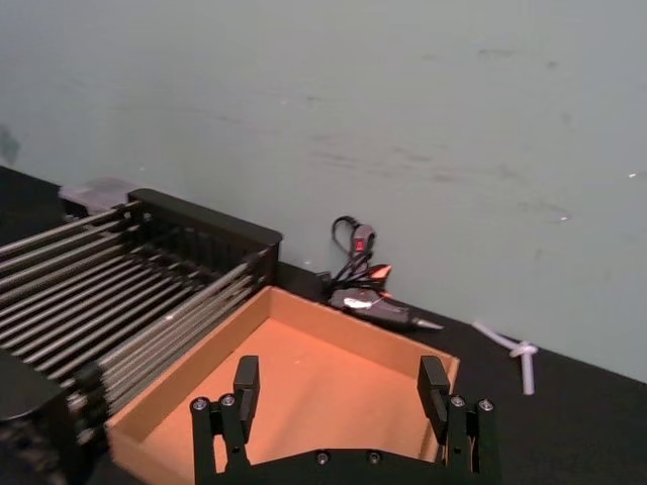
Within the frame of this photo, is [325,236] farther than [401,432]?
Yes

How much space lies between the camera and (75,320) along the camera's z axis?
0.38m

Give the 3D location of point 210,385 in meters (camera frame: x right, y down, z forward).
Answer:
(-0.101, 0.120, 0.346)

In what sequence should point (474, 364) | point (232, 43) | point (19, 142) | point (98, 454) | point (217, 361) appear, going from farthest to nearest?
point (19, 142), point (232, 43), point (474, 364), point (217, 361), point (98, 454)

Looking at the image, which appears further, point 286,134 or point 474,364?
point 286,134

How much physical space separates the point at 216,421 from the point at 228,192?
1.416ft

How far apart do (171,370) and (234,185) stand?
0.975 feet

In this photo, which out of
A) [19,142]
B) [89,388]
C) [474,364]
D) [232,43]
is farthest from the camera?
[19,142]

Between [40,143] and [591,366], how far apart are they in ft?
2.93

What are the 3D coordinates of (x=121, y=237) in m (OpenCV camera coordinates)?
(-0.248, -0.013, 0.481)

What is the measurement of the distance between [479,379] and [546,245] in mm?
149

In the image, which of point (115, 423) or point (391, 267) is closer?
point (115, 423)

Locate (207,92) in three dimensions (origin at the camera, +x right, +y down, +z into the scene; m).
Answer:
(-0.150, -0.198, 0.503)

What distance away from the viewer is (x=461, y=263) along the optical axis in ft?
1.44

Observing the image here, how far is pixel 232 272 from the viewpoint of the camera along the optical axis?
36.7cm

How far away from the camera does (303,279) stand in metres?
0.52

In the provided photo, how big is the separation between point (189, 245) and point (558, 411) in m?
0.42

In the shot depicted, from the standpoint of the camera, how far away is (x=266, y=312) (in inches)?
16.78

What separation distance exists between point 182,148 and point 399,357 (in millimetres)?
407

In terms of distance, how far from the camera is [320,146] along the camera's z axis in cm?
45.9

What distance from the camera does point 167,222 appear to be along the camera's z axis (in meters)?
0.47

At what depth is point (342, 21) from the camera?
1.304 ft

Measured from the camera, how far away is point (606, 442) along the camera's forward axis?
1.107 ft
